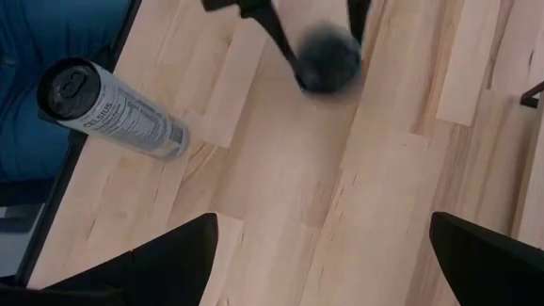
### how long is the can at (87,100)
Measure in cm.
15.4 cm.

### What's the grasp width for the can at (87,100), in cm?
5.3 cm.

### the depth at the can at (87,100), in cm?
24.2 cm.

